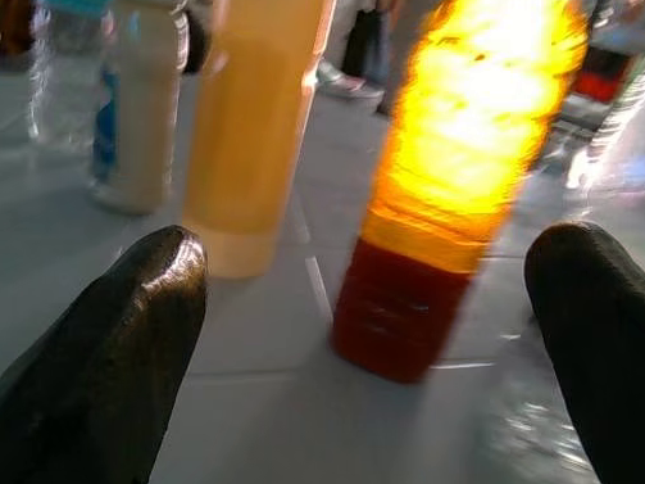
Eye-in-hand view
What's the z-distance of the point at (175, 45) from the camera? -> Roughly 10.2 in.
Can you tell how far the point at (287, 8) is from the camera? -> The depth is 8.3 in.
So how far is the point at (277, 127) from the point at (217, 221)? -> The distance is about 2.2 in.
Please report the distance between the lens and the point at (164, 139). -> It's roughly 11.1 in from the lens.
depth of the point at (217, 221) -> 10.0 in, roughly.
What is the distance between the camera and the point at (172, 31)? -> The point at (172, 31) sits about 10.1 in away.
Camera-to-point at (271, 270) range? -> Maybe 10.8 in.
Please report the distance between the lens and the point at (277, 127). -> Around 9.2 in.
